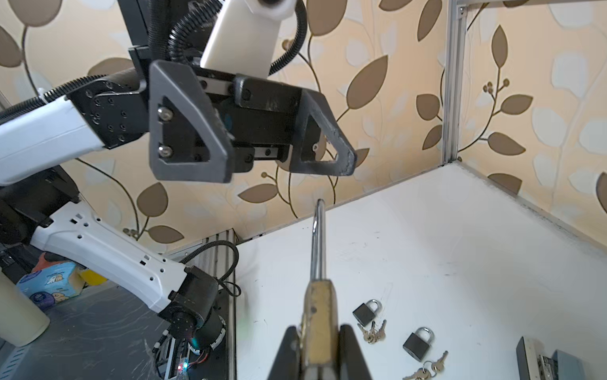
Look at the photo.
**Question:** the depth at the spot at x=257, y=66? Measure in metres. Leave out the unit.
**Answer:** 0.204

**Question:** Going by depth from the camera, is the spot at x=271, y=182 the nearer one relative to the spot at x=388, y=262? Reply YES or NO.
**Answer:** NO

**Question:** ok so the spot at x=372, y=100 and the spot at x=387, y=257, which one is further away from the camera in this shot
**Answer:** spot at x=372, y=100

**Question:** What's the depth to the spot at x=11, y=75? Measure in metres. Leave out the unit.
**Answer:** 0.550

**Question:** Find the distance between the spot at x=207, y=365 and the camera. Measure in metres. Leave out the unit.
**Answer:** 0.487

